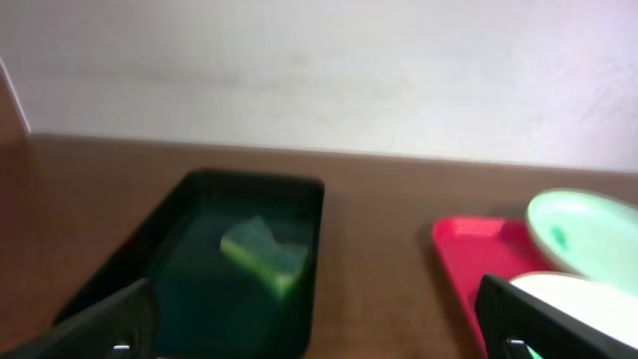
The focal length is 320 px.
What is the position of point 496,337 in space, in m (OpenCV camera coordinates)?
(0.046, 0.041, 0.085)

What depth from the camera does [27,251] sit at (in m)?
0.340

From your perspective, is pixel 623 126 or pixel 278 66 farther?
pixel 623 126

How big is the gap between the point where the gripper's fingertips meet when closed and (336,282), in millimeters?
253

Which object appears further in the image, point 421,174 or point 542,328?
point 421,174

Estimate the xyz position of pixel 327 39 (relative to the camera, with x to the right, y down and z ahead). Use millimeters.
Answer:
(11, -233, 533)

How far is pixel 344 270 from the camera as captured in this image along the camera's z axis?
1.155 ft

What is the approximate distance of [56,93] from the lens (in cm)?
57.8

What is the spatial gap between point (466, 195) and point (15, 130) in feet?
2.640

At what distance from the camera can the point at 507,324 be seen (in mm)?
79

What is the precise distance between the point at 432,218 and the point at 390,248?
10.1 centimetres

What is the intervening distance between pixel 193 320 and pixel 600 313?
1.273 ft

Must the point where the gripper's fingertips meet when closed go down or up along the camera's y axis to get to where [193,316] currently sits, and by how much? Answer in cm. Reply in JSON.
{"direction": "down", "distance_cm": 8.7}

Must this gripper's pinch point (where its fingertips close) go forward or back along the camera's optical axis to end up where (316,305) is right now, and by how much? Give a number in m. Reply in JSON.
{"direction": "forward", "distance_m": 0.214}

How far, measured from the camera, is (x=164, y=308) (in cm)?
29.1

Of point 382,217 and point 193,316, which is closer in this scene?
point 193,316

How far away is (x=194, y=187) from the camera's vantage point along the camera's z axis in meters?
0.440

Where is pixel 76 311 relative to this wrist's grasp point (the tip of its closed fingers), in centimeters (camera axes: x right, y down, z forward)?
(-18.2, 6.4, 14.4)

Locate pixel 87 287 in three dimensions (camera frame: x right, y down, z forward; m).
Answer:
(-0.184, 0.085, 0.253)

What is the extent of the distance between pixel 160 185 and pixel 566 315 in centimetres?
50.1

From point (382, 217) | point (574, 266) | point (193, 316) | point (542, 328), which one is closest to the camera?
point (542, 328)

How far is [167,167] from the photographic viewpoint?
0.529 m

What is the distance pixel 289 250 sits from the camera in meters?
0.369

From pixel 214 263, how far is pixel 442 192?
1.194 feet

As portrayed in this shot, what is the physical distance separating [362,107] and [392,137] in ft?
0.273

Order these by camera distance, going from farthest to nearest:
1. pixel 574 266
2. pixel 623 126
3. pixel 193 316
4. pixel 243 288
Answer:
pixel 623 126 > pixel 574 266 > pixel 243 288 > pixel 193 316

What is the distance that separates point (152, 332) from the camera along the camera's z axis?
93mm
